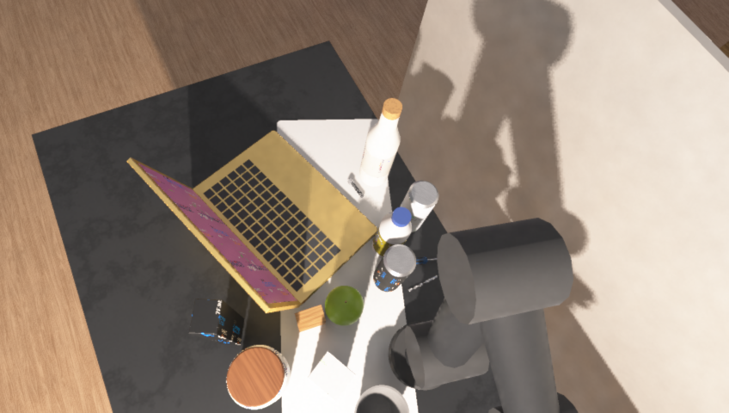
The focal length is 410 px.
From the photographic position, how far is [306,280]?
740 millimetres

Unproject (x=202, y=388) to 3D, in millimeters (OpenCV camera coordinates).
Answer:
(-265, 297, 669)

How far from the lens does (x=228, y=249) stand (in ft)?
2.035

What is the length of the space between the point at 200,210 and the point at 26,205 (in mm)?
1268

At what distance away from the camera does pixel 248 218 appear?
2.535 feet

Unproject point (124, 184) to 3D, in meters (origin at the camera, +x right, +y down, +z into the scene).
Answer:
(-0.462, -0.042, 0.786)

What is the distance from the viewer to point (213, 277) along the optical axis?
73.9cm

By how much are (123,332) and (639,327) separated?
994 millimetres

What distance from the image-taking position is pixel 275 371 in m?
0.591

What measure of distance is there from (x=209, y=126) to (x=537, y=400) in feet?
2.484

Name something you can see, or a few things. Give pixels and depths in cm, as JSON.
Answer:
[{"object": "box", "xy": [216, 322], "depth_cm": 53.3}, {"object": "can", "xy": [419, 201], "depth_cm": 69.4}, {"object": "laptop", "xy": [268, 221], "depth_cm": 77.5}, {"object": "jar", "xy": [258, 377], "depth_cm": 58.5}]

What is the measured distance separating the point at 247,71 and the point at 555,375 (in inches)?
47.32

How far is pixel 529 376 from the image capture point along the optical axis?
42.0 centimetres

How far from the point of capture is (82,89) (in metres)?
1.714

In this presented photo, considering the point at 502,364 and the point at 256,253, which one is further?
the point at 256,253

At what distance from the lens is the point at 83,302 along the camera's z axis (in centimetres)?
69.8

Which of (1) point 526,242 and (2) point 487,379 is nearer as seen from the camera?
(1) point 526,242

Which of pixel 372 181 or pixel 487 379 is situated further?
pixel 372 181
